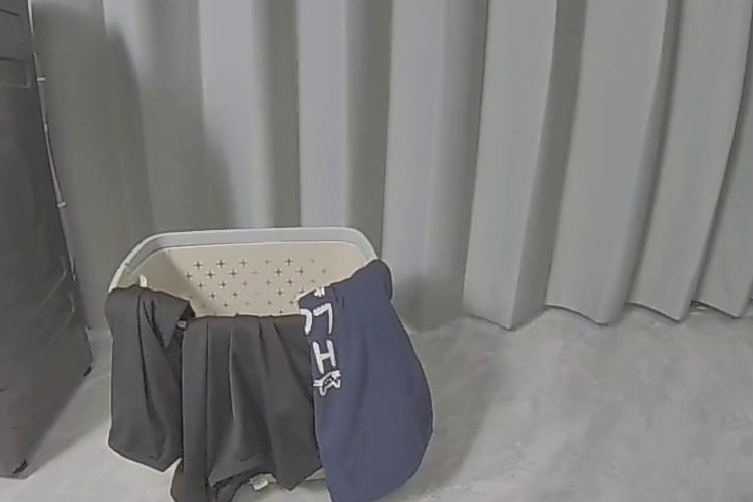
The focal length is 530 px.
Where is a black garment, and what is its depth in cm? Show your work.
Location: (244, 367)
Edges: (182, 417), (313, 417)
Apparent size = 313 - 182 = 131 px
Physical size ~ 17.7 cm
Depth = focal length * physical size / apparent size = 530 * 17.7 / 131 = 71.6 cm
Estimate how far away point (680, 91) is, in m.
1.036
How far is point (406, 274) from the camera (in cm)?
122.0
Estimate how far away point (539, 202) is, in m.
1.120
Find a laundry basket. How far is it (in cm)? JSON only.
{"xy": [224, 268], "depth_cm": 92.7}
